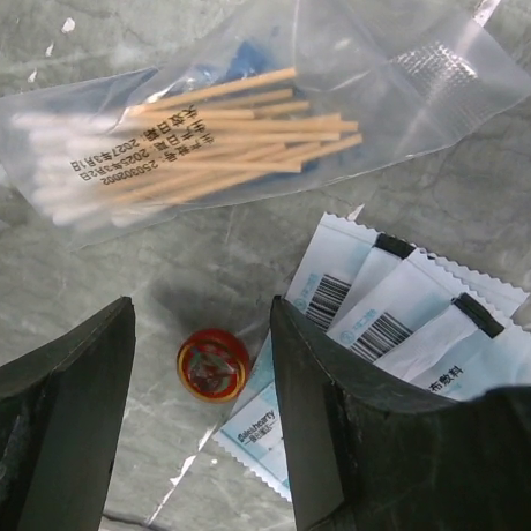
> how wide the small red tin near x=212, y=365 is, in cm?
2.5 cm
